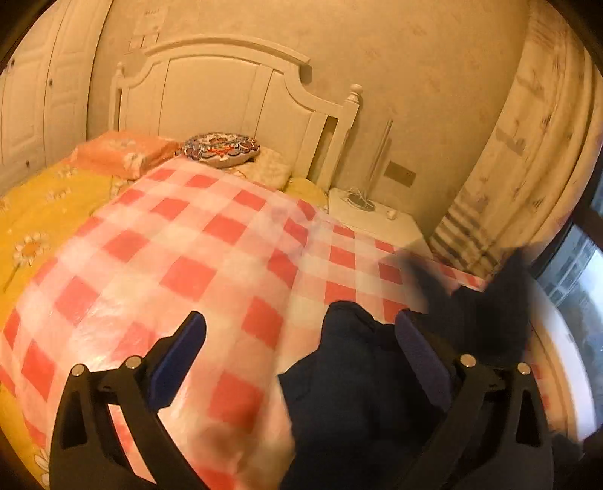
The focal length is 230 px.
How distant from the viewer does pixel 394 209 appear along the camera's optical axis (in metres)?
1.267

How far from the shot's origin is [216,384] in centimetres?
20.2

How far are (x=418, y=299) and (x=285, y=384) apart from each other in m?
0.344

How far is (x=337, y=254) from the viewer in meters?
0.488

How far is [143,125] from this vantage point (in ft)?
3.523

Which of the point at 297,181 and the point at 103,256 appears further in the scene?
the point at 297,181

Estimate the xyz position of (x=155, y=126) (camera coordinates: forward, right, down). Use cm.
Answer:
(107.8, -89.2, -75.1)

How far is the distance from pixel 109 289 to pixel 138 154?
3.131 feet

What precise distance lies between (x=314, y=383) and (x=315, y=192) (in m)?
0.973

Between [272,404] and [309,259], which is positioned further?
[309,259]

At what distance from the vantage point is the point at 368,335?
10.19 inches

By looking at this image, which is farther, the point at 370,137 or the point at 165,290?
the point at 370,137

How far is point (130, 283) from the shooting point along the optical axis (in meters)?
0.231

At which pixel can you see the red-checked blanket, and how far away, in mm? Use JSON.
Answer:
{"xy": [181, 241], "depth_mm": 308}

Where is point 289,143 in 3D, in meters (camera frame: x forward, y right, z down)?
(1.102, -0.057, -0.533)

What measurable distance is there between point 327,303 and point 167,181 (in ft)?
1.304

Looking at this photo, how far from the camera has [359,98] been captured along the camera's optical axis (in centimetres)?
95.4

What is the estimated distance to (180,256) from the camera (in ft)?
0.948
